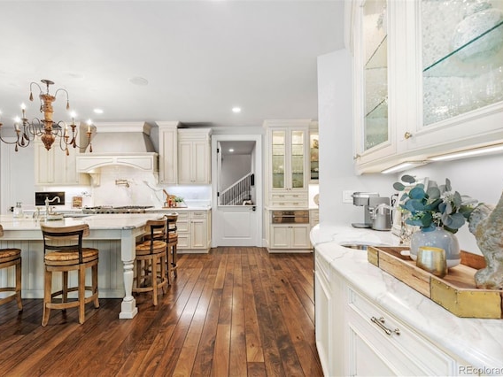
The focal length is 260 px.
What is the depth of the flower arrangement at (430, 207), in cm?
98.5
